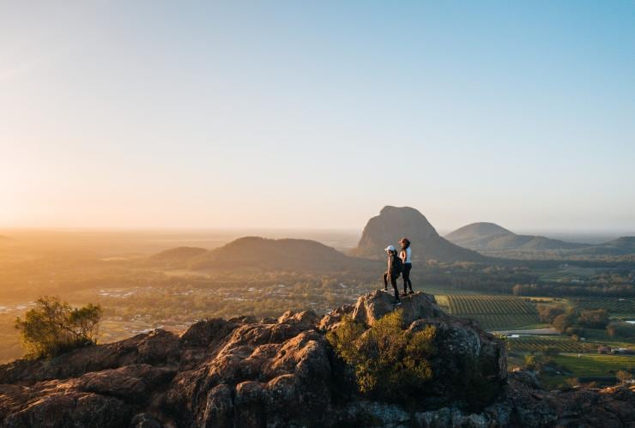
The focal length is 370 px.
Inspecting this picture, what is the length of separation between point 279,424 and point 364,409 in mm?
5650

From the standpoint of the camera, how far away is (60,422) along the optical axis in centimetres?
2244

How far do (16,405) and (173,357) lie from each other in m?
9.87

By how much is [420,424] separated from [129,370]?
67.4 ft

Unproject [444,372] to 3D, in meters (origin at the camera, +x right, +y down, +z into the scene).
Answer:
(8.68, 10.89, 25.25)

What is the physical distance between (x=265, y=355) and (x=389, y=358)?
346 inches

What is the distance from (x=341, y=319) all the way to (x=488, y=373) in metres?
11.4

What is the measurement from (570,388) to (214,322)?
30508mm

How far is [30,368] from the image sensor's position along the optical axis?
3064 centimetres

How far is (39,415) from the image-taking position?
22.4m

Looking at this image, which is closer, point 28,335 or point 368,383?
point 368,383

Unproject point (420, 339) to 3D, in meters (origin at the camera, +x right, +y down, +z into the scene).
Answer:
(6.96, 8.50, 24.97)

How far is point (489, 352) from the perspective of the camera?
87.1 ft

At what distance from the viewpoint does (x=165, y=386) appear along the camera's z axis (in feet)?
84.7

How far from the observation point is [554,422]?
24719 millimetres

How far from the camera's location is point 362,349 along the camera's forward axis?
25531 millimetres

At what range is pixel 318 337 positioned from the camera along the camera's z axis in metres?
27.7

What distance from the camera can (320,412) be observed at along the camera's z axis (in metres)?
23.4

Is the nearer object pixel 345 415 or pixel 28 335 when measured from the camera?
pixel 345 415

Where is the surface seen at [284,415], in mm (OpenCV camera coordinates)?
(-2019, 12326, 22500)

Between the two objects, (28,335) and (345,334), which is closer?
(345,334)
